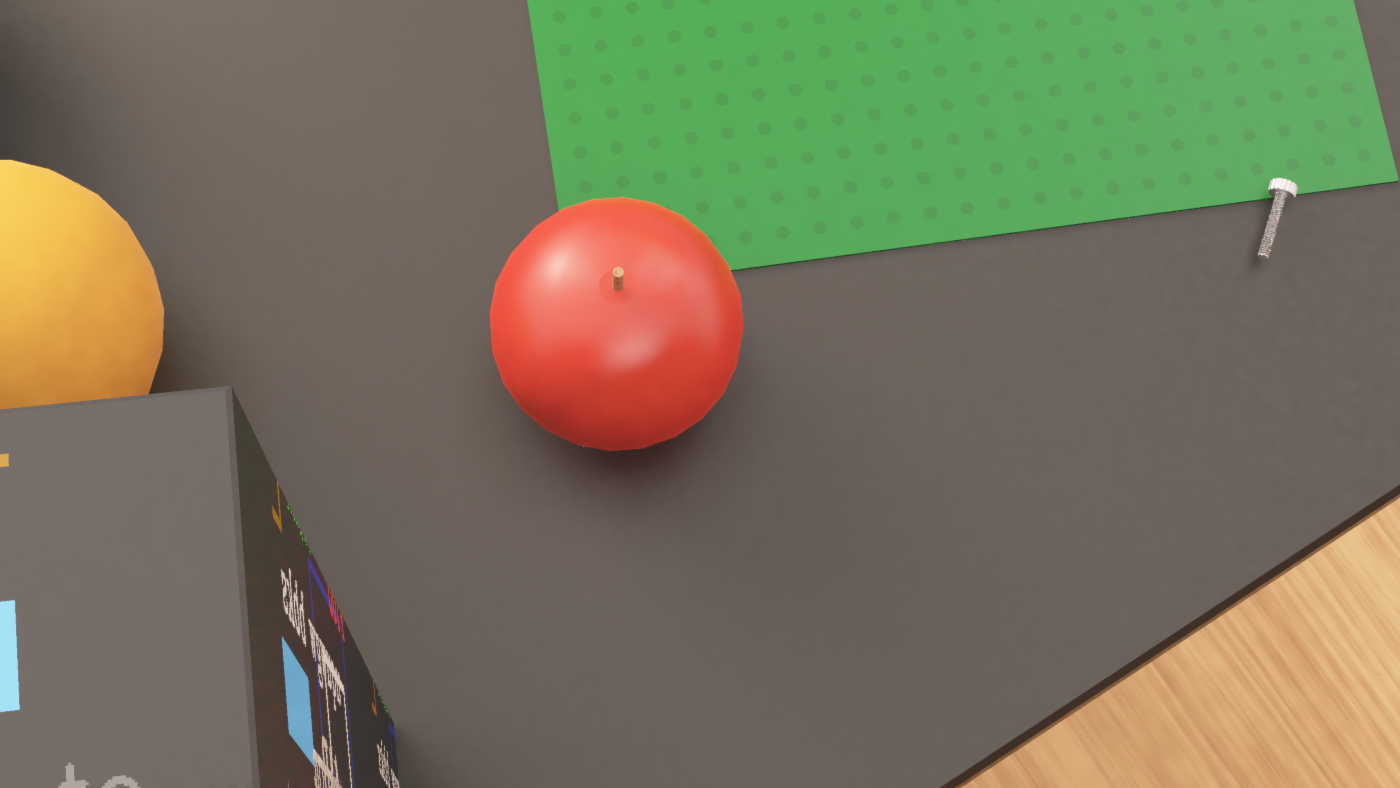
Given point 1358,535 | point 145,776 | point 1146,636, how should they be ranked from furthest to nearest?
point 1358,535
point 1146,636
point 145,776

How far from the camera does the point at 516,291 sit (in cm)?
58.2

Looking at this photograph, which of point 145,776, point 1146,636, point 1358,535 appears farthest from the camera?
point 1358,535

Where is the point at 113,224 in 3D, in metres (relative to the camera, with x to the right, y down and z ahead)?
(-0.137, -0.040, 0.579)

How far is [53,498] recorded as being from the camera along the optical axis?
322 millimetres

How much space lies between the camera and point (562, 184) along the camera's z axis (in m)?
0.640

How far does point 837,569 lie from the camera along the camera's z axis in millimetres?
615

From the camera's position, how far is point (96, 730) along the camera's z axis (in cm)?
31.4

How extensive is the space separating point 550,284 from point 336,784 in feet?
0.590

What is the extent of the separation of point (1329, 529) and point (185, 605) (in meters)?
0.379

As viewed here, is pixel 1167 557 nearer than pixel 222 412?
No

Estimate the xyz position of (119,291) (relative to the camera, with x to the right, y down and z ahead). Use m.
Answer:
(-0.134, -0.024, 0.569)

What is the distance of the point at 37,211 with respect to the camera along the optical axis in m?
0.563

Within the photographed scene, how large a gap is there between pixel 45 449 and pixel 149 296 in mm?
262

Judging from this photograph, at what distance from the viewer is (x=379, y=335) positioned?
0.628 meters

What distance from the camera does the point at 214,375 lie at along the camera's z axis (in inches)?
24.52

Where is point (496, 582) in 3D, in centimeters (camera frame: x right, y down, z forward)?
(-5.0, 4.7, 61.1)

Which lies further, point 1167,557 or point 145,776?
point 1167,557

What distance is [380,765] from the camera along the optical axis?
53.8 cm

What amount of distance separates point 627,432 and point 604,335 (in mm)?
27

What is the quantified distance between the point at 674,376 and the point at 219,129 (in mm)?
150

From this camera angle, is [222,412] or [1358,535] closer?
[222,412]

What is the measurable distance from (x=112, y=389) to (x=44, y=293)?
0.094ft
